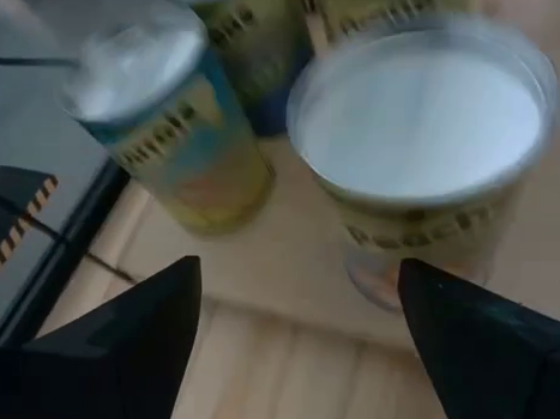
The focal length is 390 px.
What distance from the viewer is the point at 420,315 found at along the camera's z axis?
3.75 inches

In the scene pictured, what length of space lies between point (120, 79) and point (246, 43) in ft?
0.212

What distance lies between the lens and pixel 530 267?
163 mm

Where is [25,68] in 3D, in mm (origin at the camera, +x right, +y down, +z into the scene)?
(-1563, -866, 2343)

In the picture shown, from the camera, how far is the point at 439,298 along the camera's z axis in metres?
0.087

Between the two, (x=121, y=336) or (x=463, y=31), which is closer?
(x=121, y=336)

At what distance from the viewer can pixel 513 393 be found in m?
0.065

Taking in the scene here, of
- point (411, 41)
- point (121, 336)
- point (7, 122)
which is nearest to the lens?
point (121, 336)

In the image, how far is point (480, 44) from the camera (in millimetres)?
106

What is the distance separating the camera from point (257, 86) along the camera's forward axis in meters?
0.207

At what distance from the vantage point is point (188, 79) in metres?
0.144

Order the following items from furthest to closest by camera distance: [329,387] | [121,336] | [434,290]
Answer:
[329,387] > [434,290] > [121,336]

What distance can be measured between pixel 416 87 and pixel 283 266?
0.377 ft

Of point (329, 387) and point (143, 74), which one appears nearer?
point (143, 74)

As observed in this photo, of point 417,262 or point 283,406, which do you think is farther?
point 283,406

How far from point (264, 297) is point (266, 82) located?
0.112m

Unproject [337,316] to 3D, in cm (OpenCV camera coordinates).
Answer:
(2.6, 4.9, 17.6)

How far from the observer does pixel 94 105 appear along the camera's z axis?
0.149m

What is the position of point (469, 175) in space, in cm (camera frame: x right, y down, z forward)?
(4.4, -0.8, 9.1)

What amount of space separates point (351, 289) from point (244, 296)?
0.177ft

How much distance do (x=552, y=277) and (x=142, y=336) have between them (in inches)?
6.43

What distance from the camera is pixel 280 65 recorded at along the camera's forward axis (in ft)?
0.661

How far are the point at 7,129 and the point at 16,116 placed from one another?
95 mm
